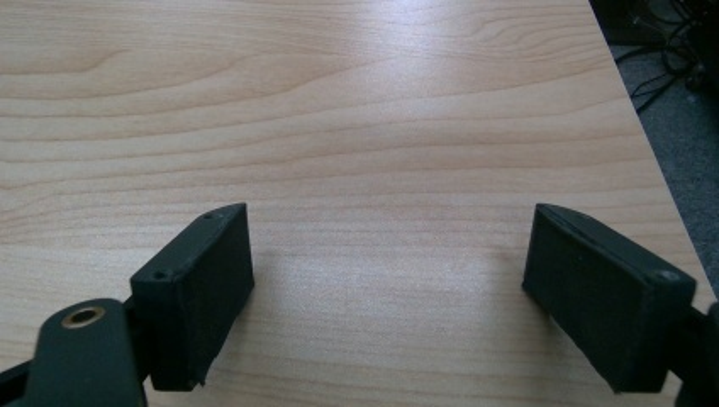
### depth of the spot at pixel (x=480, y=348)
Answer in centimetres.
roughly 9.5 cm

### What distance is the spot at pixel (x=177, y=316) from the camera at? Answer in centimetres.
roughly 6.1 cm

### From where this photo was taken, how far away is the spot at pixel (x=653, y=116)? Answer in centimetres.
roughly 110.6 cm

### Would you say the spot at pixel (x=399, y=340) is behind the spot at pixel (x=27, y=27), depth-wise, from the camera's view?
no

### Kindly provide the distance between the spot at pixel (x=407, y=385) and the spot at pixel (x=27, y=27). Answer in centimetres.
roughly 20.4 cm

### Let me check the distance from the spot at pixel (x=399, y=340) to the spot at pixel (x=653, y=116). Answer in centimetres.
roughly 137.3 cm

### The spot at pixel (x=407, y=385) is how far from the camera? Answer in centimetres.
roughly 9.1 cm

